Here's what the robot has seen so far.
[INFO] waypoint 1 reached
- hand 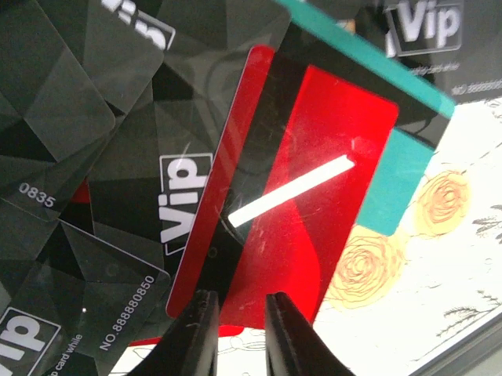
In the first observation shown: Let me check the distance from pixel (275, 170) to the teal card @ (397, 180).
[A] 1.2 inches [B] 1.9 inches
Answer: [B]
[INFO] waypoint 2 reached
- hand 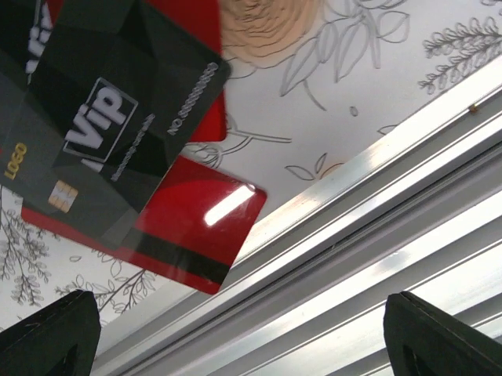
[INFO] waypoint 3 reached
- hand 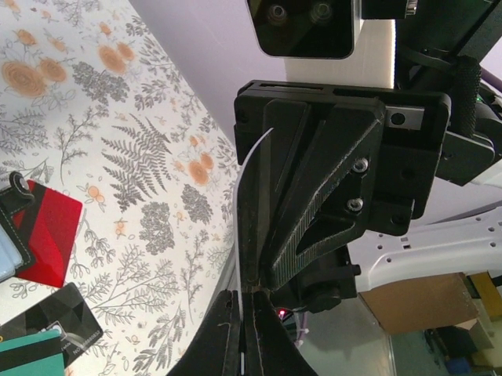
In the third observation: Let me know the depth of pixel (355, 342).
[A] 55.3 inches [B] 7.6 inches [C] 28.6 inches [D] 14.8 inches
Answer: [C]
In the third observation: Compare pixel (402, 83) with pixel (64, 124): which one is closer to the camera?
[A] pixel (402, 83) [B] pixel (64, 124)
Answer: [A]
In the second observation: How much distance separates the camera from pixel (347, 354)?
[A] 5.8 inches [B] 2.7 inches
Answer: [A]
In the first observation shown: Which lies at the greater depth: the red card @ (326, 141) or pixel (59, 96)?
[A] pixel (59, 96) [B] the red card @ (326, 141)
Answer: [B]
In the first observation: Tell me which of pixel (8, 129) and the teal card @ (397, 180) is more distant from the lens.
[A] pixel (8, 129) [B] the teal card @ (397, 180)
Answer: [B]
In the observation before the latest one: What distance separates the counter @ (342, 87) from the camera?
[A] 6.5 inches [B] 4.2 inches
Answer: [B]
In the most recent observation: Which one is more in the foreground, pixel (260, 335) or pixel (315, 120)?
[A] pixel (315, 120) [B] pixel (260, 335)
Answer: [B]
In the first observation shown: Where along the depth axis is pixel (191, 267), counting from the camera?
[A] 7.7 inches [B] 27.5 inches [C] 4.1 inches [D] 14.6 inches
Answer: [C]
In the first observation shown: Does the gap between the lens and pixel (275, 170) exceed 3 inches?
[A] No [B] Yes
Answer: [B]
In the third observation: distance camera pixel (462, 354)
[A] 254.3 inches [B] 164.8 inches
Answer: [B]
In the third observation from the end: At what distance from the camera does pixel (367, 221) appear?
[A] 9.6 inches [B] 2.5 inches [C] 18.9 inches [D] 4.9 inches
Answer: [D]
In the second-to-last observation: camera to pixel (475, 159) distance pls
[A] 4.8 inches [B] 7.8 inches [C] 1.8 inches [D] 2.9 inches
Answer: [A]
